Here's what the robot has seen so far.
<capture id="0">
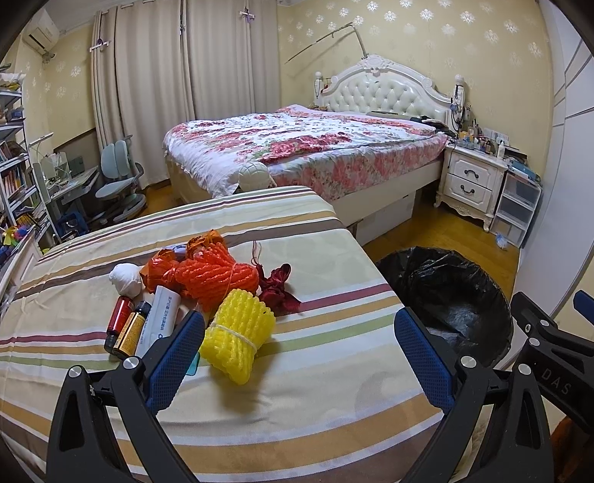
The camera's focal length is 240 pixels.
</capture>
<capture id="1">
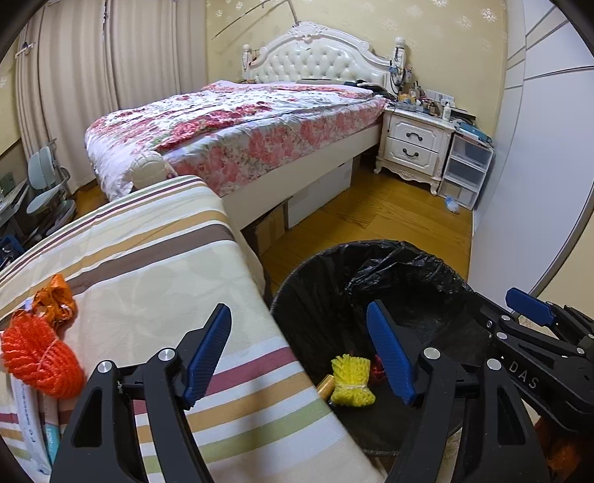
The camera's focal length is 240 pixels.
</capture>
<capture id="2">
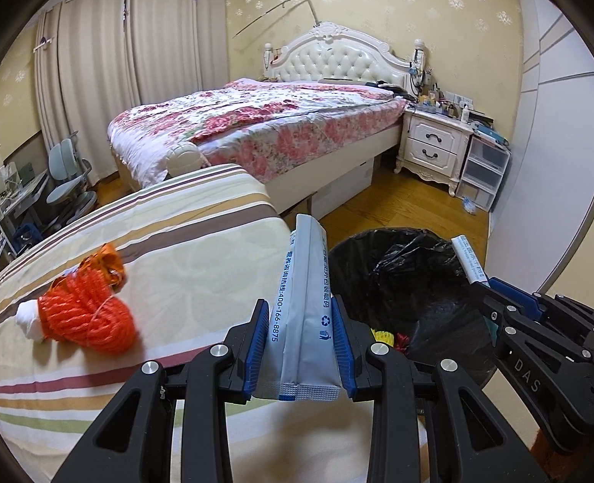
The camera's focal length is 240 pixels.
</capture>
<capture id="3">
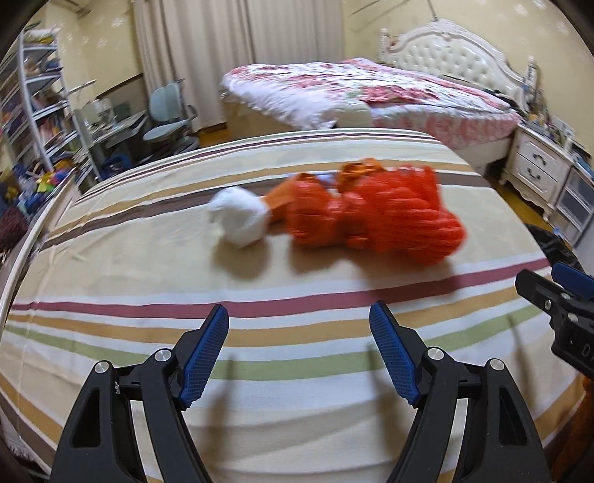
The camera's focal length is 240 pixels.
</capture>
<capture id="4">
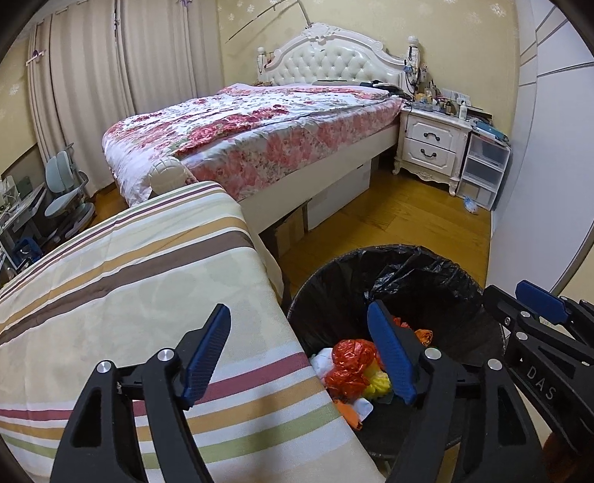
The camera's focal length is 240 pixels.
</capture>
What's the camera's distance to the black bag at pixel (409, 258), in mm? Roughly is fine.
Approximately 291 mm.

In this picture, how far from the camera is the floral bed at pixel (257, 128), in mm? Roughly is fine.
I'd estimate 690 mm.

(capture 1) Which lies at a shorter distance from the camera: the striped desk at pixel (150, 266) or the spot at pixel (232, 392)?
The nearer one is the spot at pixel (232, 392).

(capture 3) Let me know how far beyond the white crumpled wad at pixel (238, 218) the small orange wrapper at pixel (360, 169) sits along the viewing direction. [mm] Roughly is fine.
by 39 mm

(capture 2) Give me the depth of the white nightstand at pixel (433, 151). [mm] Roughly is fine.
The camera is 1418 mm from the white nightstand at pixel (433, 151).

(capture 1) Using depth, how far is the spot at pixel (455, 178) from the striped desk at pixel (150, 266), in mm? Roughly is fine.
That's roughly 1849 mm.

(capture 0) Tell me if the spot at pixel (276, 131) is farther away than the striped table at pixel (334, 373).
yep

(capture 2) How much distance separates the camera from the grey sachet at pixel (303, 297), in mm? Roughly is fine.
Looks like 106 mm.

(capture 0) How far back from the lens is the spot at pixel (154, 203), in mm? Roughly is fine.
It's roughly 2123 mm from the lens.

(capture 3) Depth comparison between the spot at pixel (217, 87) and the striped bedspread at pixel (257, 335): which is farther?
That's the spot at pixel (217, 87).

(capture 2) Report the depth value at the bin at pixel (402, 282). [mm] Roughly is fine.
335 mm from the camera.

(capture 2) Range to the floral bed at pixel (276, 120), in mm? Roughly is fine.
About 724 mm.

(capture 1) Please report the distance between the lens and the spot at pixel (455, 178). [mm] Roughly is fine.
It's about 1399 mm away.

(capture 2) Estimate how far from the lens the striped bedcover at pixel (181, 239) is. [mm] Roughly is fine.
It's roughly 232 mm from the lens.

